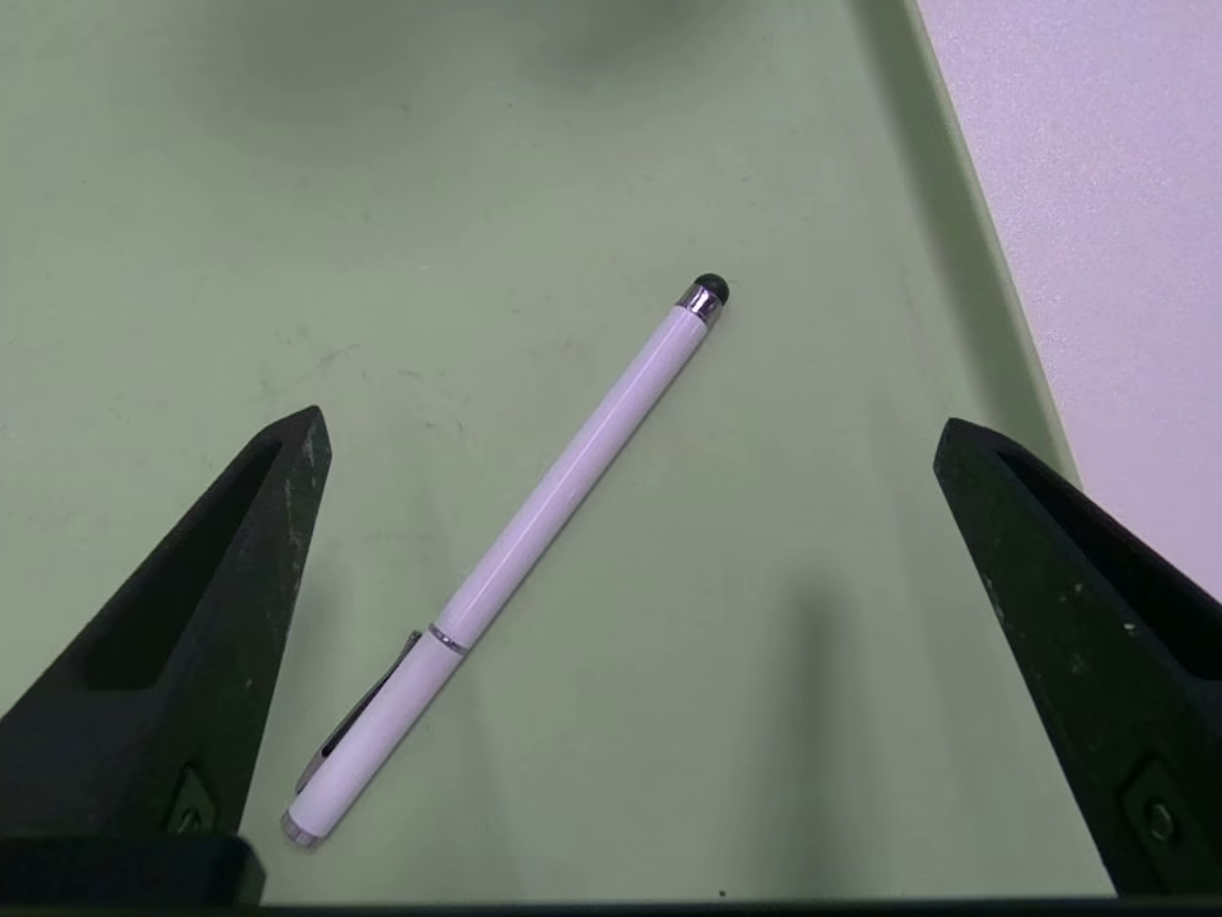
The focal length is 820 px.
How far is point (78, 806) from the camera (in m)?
0.063
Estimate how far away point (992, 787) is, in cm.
16.0
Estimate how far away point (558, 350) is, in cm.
17.6
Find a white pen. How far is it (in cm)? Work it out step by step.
Pixel: (382, 717)
Opposite edges: (289, 837), (719, 278)
Size in the image = √((719 - 289)² + (837 - 278)²) = 705 px
Real size ≈ 14.0 cm
Distance = focal length · real size / size in the image = 820 · 14.0 / 705 = 16.3 cm
